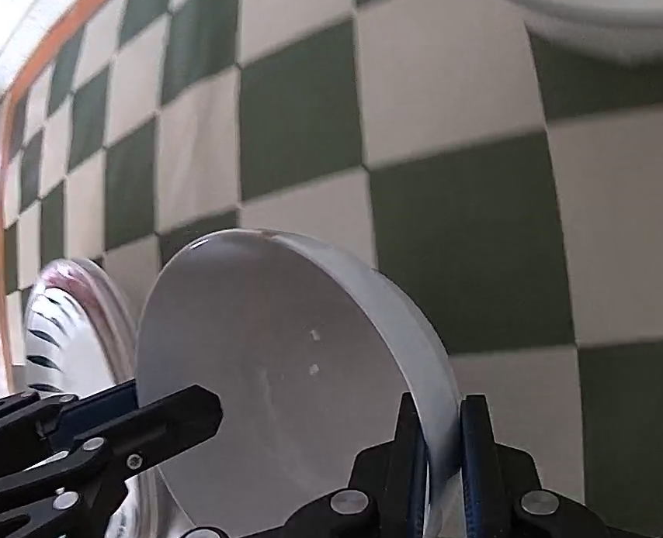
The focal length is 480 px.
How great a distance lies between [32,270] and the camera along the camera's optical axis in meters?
0.430

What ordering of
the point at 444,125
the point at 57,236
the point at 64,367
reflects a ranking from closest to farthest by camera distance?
the point at 444,125 < the point at 64,367 < the point at 57,236

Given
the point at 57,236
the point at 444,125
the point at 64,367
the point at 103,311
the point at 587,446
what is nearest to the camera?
the point at 587,446

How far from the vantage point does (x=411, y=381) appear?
0.100m

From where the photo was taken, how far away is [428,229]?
18.7 centimetres

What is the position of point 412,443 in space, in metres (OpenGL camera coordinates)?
(0.015, -0.035, -0.091)

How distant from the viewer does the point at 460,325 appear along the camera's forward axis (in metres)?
0.180

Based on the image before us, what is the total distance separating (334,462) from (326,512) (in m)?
0.091

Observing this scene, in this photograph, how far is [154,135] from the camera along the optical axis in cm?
29.4

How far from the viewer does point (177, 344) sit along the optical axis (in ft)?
0.526

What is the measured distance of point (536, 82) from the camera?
0.162 meters

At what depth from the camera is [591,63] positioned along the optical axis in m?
0.149

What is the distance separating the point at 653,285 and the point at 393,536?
0.423 ft

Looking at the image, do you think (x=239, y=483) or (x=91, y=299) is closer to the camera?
(x=239, y=483)

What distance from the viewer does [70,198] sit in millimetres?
370

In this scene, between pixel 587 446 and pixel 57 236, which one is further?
pixel 57 236

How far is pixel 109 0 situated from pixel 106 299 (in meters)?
0.296

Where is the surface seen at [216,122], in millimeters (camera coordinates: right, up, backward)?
(-68, 81, -259)

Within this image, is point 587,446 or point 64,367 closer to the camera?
point 587,446

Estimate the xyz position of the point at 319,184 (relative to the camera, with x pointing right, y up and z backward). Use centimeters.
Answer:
(-0.6, 3.8, -21.7)

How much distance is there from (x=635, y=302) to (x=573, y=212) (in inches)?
1.57

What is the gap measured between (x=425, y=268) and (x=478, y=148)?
0.052m

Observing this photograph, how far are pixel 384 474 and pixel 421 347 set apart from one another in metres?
0.033
